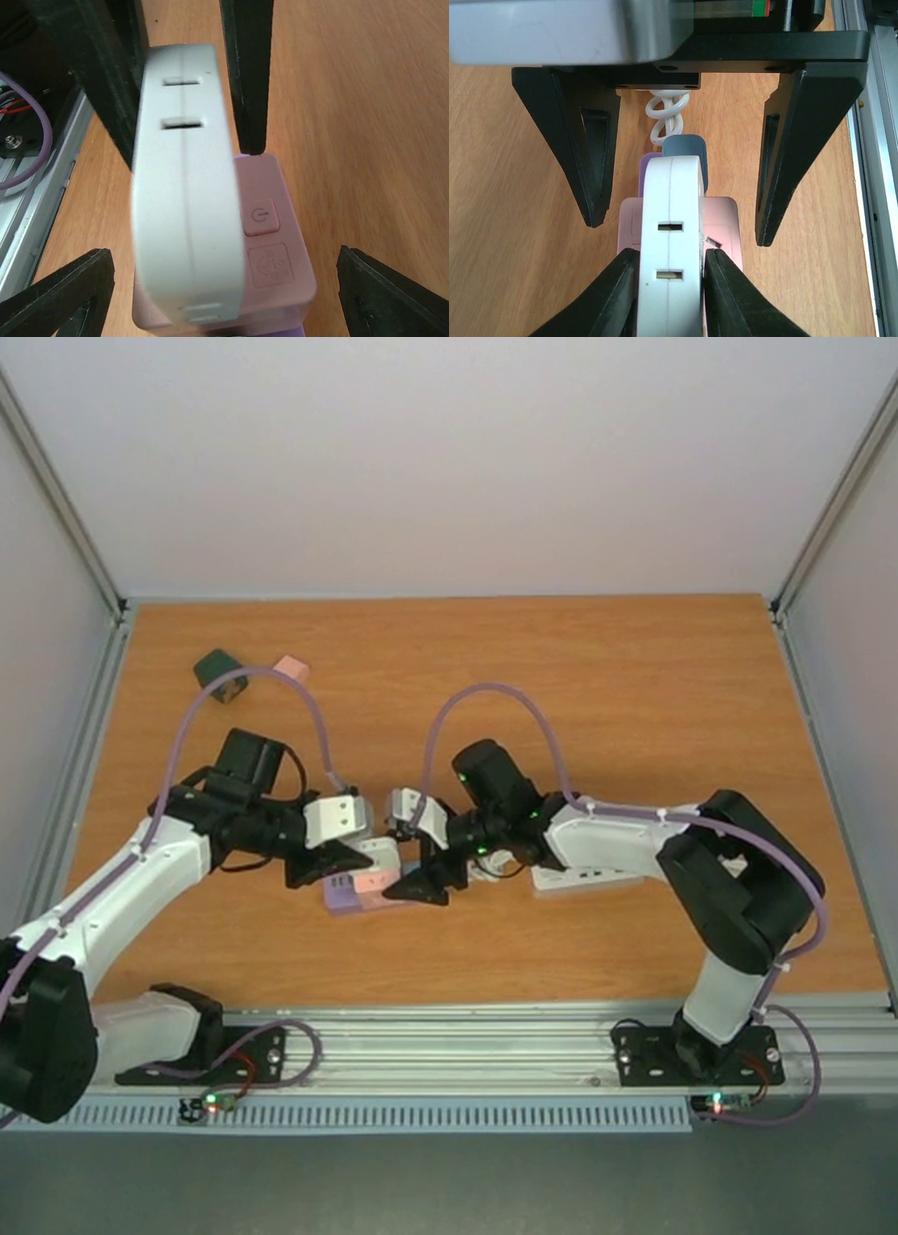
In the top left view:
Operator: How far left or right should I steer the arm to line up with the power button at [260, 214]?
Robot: 13 millimeters to the right
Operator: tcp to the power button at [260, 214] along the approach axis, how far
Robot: About 10 millimeters
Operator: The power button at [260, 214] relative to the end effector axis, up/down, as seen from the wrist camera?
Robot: 14 millimeters up
